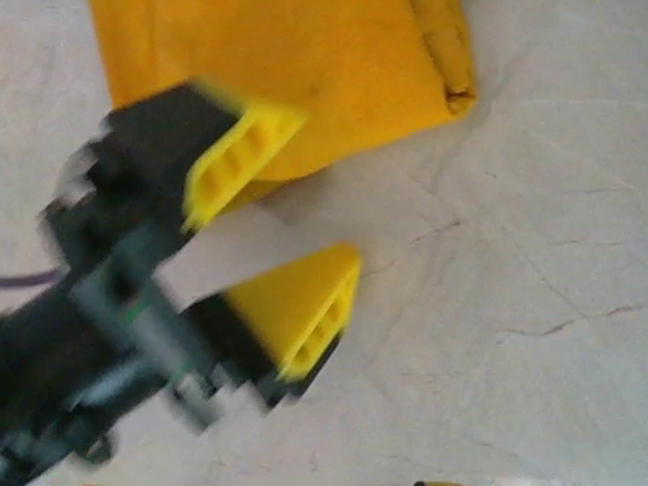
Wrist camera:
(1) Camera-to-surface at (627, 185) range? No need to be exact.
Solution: roughly 21 cm
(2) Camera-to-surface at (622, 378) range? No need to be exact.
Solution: roughly 22 cm
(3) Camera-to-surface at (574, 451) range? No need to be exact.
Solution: roughly 23 cm
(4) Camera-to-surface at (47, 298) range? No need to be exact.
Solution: roughly 20 cm
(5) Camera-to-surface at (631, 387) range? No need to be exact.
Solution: roughly 22 cm
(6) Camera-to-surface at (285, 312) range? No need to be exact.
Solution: roughly 26 cm
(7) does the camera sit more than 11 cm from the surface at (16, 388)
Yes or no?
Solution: yes
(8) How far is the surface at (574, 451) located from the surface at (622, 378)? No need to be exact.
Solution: roughly 3 cm
